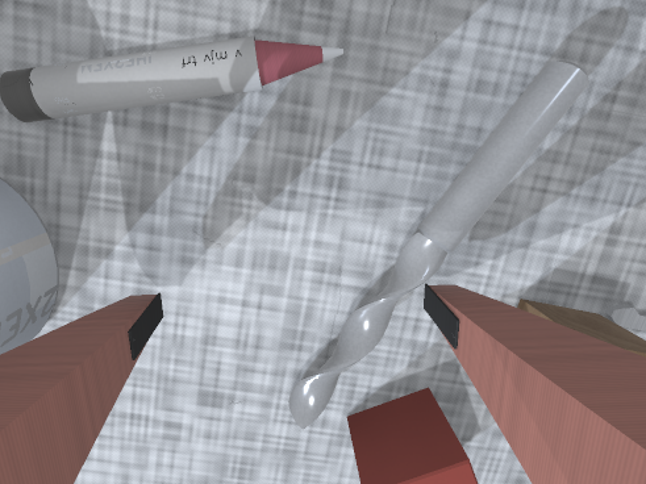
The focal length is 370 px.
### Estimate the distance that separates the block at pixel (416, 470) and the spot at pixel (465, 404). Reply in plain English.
The distance is about 0.038 m.

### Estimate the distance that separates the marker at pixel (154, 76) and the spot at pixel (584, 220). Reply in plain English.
The distance is about 0.132 m.

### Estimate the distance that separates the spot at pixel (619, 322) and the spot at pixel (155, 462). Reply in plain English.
The distance is about 0.163 m.

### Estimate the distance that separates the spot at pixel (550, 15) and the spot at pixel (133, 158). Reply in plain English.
The distance is about 0.124 m.

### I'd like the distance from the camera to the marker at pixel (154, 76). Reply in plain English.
Maybe 0.085 m.

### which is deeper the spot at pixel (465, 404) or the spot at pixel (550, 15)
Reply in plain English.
The spot at pixel (465, 404) is the farther one.

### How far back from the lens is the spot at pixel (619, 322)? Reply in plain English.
Estimated at 0.128 m.

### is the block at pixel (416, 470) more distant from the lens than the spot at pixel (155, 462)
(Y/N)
N.

